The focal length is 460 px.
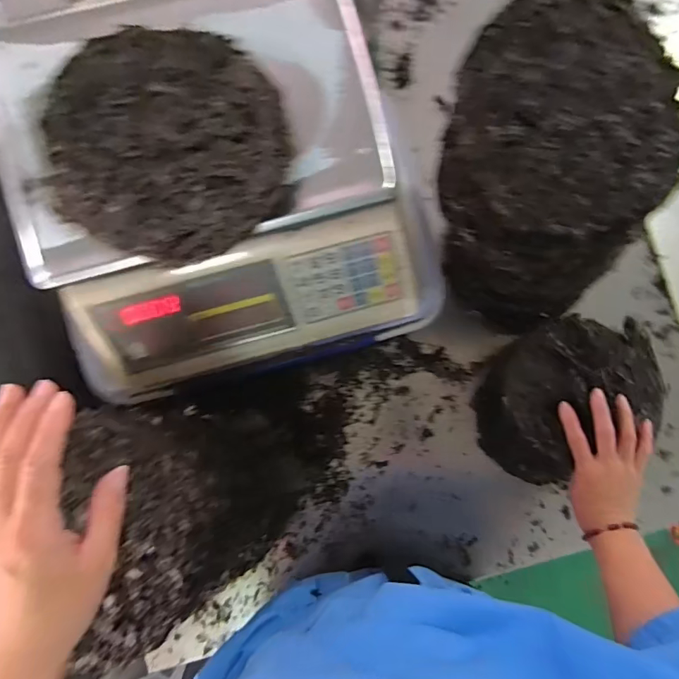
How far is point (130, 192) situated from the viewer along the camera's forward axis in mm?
416

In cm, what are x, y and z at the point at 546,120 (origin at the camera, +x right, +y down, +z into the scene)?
(17.1, -17.6, 37.7)

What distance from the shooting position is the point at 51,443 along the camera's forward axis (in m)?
0.285

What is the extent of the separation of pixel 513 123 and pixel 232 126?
0.760ft

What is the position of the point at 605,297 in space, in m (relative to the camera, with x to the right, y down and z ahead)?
(0.409, -0.064, 0.672)

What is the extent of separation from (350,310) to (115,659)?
0.368 meters

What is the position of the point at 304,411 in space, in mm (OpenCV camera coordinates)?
(-47, 108, 678)

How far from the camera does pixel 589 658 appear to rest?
253mm

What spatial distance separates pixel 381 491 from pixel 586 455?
289 millimetres

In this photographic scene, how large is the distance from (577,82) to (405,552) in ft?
1.913

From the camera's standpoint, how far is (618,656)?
0.250m

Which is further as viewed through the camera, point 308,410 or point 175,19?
point 308,410

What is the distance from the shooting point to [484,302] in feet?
2.012

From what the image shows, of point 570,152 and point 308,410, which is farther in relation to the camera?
point 308,410

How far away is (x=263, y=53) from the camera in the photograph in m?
0.434

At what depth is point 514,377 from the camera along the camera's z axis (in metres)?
0.543

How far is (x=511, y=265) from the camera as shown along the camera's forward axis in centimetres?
45.7

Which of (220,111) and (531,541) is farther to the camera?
(531,541)

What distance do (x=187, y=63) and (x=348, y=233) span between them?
0.605 feet

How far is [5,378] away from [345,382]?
17.20 inches

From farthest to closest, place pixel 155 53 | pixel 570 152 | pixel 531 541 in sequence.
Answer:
pixel 531 541 > pixel 155 53 > pixel 570 152

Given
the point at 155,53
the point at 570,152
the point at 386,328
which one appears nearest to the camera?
the point at 570,152

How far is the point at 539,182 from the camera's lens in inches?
14.89
